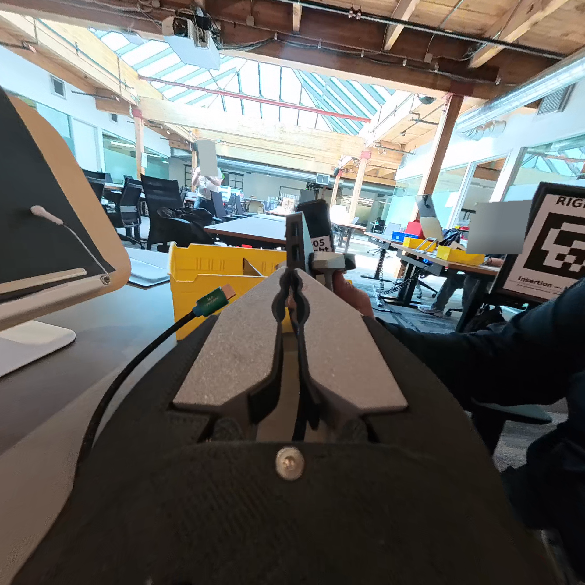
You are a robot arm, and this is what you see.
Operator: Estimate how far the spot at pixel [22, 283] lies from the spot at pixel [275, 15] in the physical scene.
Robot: About 481 cm.
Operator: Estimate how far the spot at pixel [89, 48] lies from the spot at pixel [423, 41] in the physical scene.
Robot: About 593 cm.
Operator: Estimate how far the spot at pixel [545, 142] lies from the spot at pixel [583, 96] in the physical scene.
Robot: About 52 cm.
